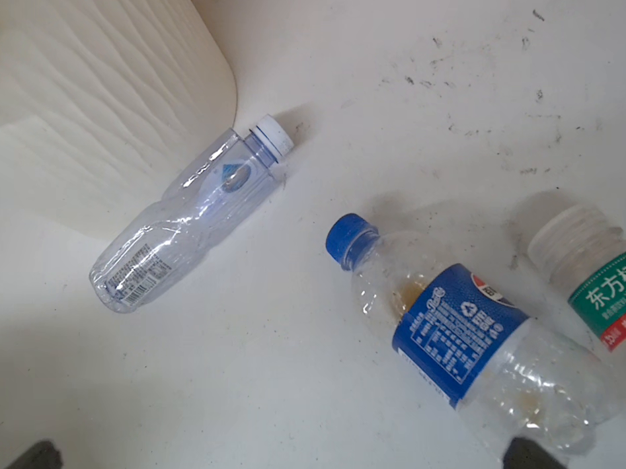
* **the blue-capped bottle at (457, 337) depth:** 8.6 in
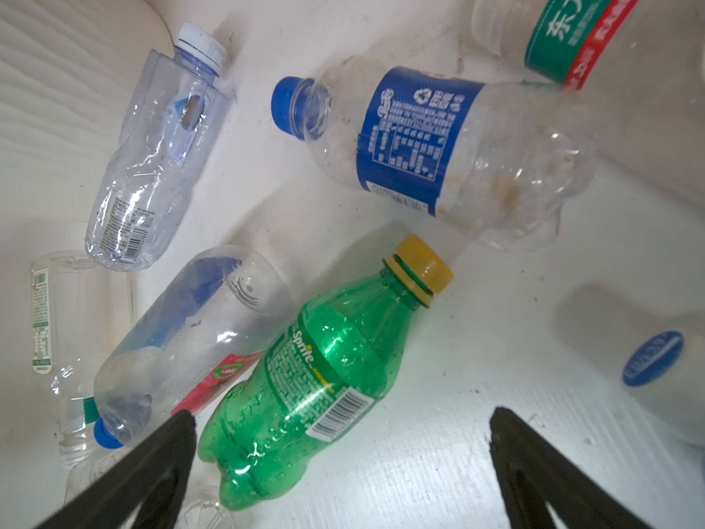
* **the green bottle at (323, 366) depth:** 5.4 in
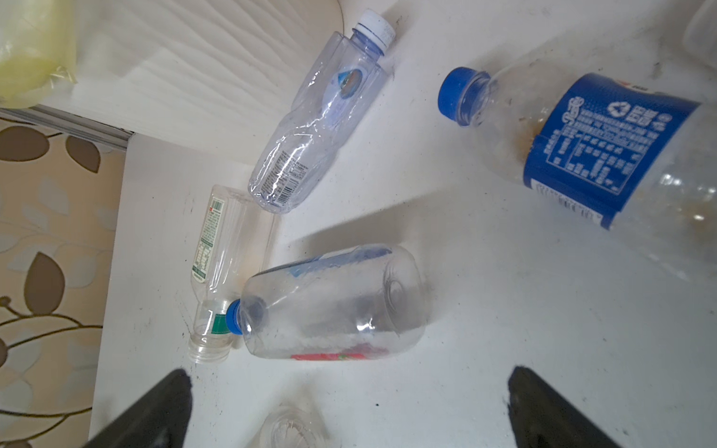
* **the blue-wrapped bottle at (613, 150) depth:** 5.1 in
